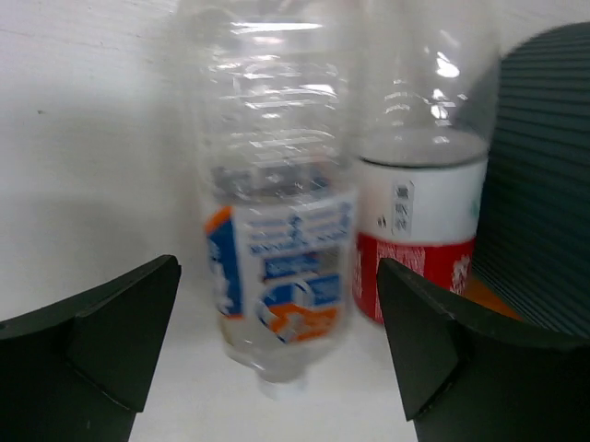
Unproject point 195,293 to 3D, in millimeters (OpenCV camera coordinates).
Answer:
(-54, 40, 212)

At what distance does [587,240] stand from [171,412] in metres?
0.256

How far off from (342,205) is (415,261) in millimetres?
45

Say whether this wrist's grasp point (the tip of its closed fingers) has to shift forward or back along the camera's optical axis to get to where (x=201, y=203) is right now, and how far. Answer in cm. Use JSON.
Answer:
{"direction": "forward", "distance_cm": 3.5}

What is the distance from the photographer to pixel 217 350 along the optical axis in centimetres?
23.5

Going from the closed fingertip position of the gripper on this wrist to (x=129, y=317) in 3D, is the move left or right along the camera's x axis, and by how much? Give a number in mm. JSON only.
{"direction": "left", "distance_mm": 42}

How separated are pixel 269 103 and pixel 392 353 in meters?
0.124

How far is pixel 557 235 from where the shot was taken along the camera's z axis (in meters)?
0.148

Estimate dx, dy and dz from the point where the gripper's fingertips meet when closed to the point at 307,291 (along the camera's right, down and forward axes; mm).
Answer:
(14, 12, 5)

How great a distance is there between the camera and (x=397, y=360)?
122 mm

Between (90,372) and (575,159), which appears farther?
(575,159)

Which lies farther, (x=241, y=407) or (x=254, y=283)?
(x=241, y=407)

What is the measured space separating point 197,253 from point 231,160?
56 millimetres

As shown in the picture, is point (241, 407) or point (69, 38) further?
point (241, 407)

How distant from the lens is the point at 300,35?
0.167m

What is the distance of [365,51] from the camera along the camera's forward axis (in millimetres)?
179

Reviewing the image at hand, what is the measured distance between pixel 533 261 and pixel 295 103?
13.4 cm

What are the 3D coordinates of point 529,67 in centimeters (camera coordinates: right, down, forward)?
(12.3, -8.0, 18.1)

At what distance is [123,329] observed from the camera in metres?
0.104

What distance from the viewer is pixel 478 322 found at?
0.260 ft

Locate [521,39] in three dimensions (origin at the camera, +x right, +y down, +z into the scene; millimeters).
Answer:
(131, -104, 201)

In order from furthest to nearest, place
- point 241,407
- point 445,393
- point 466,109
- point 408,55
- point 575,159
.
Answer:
point 241,407 → point 466,109 → point 408,55 → point 575,159 → point 445,393

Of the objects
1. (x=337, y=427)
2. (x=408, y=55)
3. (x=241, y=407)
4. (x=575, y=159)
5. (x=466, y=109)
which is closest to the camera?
(x=575, y=159)

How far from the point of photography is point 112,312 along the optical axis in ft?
0.317

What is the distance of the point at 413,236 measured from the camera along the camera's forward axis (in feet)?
0.513

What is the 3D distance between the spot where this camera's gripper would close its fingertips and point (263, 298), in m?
0.015

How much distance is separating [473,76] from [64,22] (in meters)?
0.202
